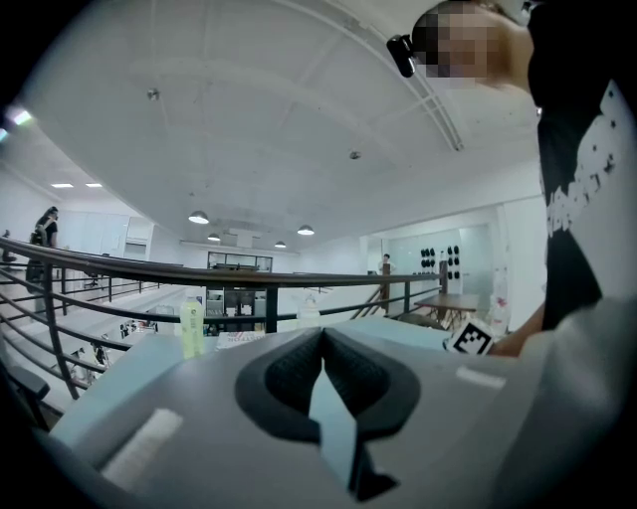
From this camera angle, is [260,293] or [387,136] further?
[260,293]

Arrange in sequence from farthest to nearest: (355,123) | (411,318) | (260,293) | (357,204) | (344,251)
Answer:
1. (260,293)
2. (344,251)
3. (357,204)
4. (355,123)
5. (411,318)

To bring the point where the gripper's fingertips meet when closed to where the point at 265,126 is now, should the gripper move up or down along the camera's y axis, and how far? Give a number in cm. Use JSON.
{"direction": "up", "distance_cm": 255.7}

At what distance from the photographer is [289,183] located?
4.25m

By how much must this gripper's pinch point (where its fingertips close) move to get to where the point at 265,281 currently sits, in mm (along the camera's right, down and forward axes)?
(-286, 79, 594)

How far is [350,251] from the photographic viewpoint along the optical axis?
498.3cm

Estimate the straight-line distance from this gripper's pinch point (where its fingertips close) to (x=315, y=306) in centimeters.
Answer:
46.1

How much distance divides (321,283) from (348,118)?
2.90 meters

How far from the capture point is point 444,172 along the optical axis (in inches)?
97.69

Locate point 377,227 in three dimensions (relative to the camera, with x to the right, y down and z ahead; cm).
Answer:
(153.2, -76.5, 397.0)

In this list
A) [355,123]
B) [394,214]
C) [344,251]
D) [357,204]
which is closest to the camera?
[355,123]

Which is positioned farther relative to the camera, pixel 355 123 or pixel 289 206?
pixel 289 206

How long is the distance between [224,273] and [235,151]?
3.67 metres

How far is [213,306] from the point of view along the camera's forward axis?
6.36 metres

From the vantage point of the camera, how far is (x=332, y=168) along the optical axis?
11.936ft

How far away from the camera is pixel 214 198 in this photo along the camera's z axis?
13.974ft

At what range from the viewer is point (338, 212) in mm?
5180

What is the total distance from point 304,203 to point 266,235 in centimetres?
243.8

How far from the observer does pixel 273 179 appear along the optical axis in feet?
13.21

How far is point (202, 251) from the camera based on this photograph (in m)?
5.70

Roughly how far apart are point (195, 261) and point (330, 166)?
6534mm

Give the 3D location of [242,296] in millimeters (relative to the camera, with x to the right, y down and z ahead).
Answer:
(-4332, 2288, 7465)

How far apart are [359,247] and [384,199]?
1642 mm

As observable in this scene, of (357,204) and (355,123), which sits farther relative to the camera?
(357,204)

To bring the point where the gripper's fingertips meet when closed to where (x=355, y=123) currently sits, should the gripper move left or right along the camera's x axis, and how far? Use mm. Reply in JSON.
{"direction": "right", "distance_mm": 608}

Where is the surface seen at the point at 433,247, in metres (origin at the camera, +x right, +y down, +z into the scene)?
(3.778, -0.265, 4.432)

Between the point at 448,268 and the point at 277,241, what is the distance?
684.6 centimetres
